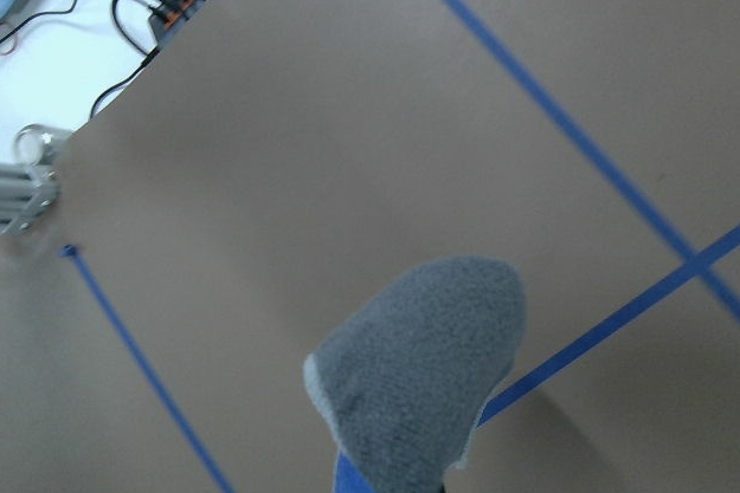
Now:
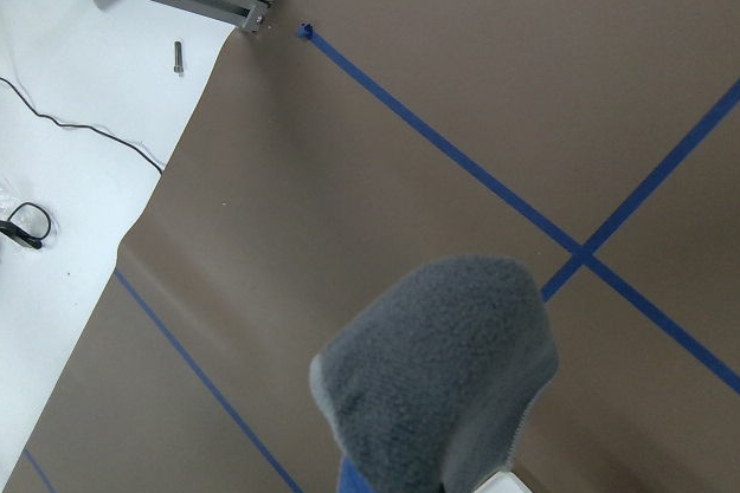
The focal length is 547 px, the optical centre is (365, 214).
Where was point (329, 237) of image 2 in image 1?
[49, 463]
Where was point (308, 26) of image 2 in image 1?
[71, 249]
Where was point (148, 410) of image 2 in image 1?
out of view
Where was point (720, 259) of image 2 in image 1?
out of view
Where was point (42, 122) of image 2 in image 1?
out of view
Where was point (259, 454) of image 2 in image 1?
out of view
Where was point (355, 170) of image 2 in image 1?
[87, 407]
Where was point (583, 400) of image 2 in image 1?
out of view
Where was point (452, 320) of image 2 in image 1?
moved
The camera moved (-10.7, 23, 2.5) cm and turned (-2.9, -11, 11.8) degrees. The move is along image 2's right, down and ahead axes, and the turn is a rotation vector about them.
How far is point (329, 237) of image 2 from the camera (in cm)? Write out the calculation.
In image 1: (49, 463)
Lens distortion: small
Corrected for the turn = (49, 463) rotated by (2.9, 11, -11.8) degrees = (229, 456)
Shift in y = 456 - 237 = 219 px
Pixels from centre = 456 - 214 = 242 px
Depth = (focal length * move down - pixels from centre * move ahead) / shift = (547 * 23 - 242 * 2.5) / 219 = (12581 - 605) / 219 = 11976 / 219 = 54.7 cm
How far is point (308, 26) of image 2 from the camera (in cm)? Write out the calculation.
In image 1: (71, 249)
Lens distortion: small
Corrected for the turn = (71, 249) rotated by (2.9, 11, -11.8) degrees = (205, 264)
Shift in y = 264 - 26 = 238 px
Pixels from centre = 264 - 214 = 50 px
Depth = (focal length * move down - pixels from centre * move ahead) / shift = (547 * 23 - 50 * 2.5) / 238 = (12581 - 125) / 238 = 12456 / 238 = 52.3 cm
